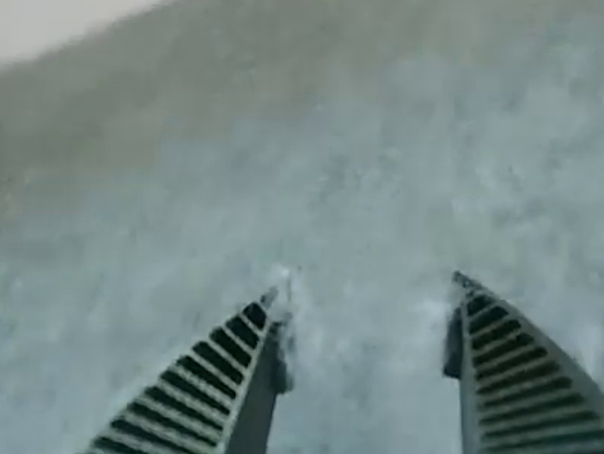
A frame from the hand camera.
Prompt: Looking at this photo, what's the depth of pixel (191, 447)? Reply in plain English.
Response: Approximately 9.2 cm.

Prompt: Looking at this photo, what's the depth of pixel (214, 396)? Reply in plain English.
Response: Approximately 10.2 cm.

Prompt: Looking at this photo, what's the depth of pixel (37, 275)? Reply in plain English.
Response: Approximately 38.5 cm.

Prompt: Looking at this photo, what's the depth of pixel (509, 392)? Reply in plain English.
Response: Approximately 9.8 cm.

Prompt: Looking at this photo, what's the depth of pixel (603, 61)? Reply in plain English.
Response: Approximately 26.6 cm.

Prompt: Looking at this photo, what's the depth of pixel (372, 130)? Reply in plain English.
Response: Approximately 31.2 cm.

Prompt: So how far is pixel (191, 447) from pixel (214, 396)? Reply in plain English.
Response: 1.0 cm

